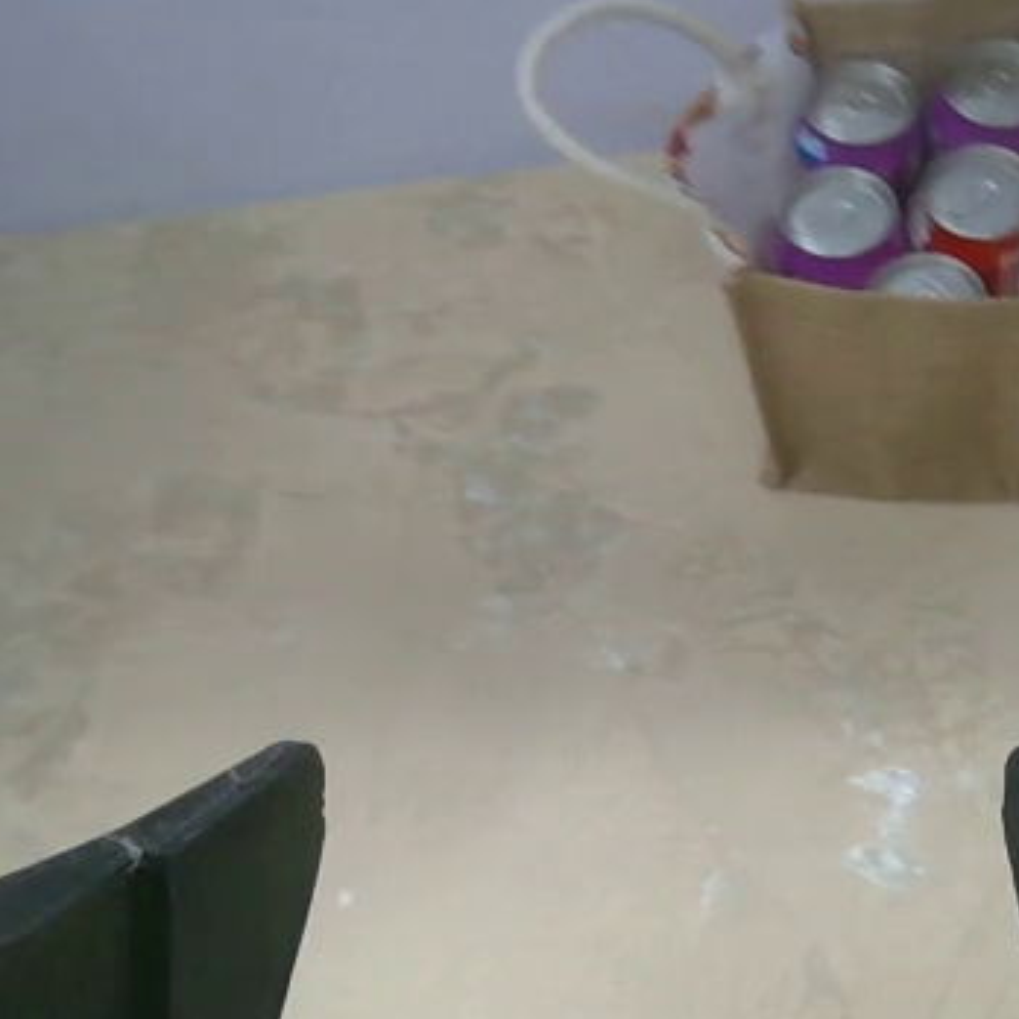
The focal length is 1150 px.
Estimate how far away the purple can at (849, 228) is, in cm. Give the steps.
Real span ≈ 5.7 cm
Edges: (780, 228), (903, 228)
Span in the image = 903 - 780 = 123 px
Depth = focal length * real span / span in the image = 1150 * 5.7 / 123 = 53.3 cm
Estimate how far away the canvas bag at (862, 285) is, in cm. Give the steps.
Real span ≈ 24.5 cm
Edges: (824, 0), (892, 499)
Span in the image = sqrt((892 - 824)^2 + (499 - 0)^2) = 504 px
Depth = focal length * real span / span in the image = 1150 * 24.5 / 504 = 55.9 cm
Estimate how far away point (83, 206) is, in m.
0.798
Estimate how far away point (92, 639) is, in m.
0.676
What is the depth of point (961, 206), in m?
0.531
